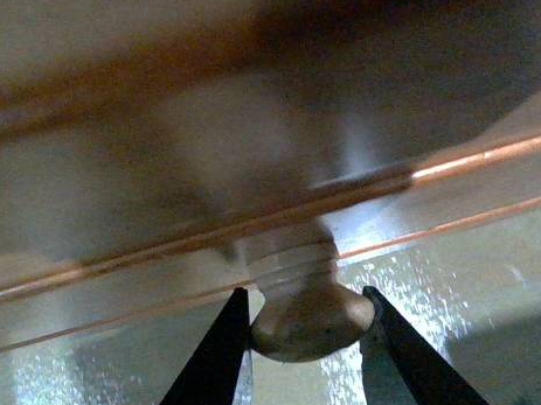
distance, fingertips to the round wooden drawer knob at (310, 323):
1.8 cm
